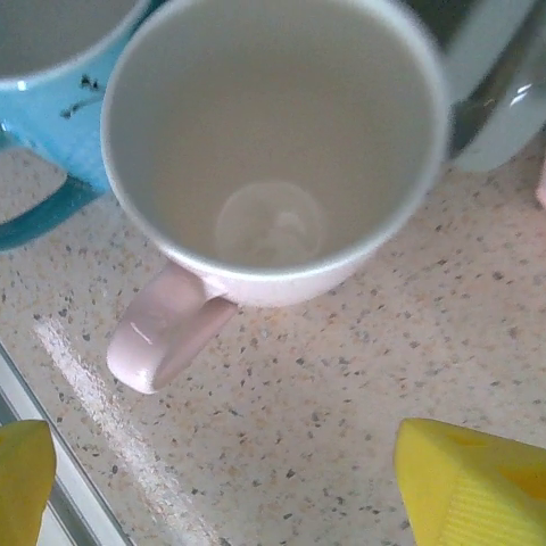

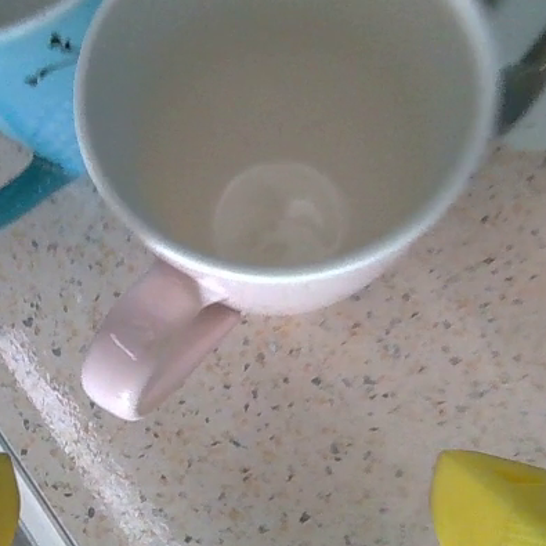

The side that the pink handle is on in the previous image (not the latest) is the left.
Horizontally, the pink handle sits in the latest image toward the left.
